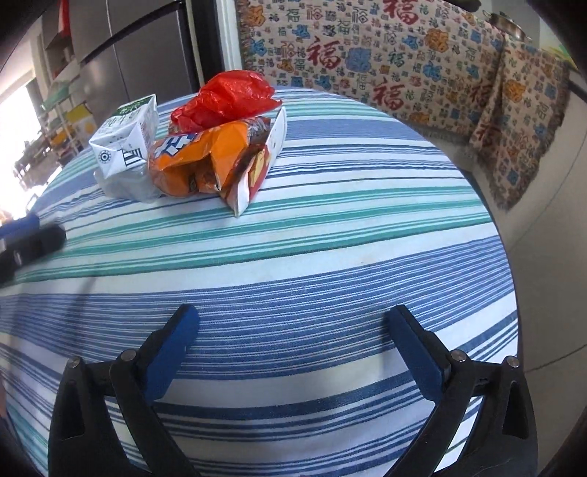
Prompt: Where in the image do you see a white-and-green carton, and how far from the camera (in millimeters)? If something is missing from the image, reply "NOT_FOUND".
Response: (127, 141), 125 millimeters

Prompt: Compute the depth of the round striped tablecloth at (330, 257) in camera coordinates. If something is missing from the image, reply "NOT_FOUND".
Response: ~132 millimeters

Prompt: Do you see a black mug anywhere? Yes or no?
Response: no

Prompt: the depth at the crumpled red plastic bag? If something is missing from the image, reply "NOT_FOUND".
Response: ~128 millimeters

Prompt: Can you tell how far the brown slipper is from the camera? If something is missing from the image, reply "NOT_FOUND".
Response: NOT_FOUND

